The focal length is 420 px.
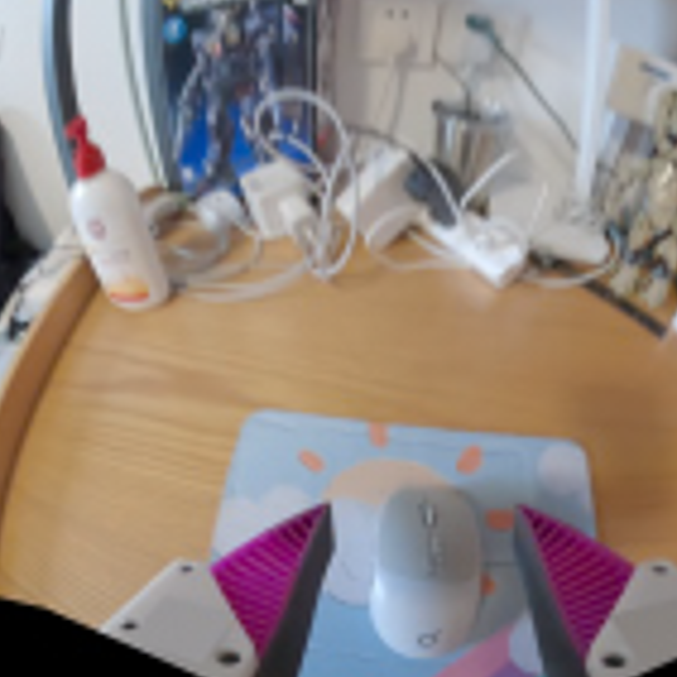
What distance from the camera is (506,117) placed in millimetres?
435

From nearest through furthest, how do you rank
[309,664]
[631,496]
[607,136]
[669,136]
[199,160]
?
1. [309,664]
2. [631,496]
3. [669,136]
4. [607,136]
5. [199,160]

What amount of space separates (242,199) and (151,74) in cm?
24.2

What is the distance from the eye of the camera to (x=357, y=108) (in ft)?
1.689

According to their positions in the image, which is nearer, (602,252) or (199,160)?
(602,252)

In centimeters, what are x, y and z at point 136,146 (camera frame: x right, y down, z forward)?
(-35.2, -31.4, 58.6)

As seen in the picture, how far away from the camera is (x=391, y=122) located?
523mm

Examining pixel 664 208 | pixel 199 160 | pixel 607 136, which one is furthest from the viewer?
pixel 199 160

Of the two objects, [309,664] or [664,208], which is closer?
[309,664]

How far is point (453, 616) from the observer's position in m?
0.204

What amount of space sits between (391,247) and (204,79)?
12.88 inches

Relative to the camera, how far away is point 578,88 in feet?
1.340

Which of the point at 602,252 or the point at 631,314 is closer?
the point at 631,314

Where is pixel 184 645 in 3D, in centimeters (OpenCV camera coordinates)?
(-3.7, 6.4, 6.6)

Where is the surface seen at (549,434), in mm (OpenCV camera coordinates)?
(181, 84, 325)

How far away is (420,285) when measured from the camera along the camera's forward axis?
44.4 centimetres

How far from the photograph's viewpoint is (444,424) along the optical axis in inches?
13.38

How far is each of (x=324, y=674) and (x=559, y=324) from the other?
39.9 centimetres

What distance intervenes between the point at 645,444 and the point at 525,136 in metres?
0.422

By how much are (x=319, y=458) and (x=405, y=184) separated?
0.926 ft

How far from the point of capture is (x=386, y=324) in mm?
413

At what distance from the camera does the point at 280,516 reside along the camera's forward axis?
0.967ft

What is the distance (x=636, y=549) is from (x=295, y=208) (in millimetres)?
485
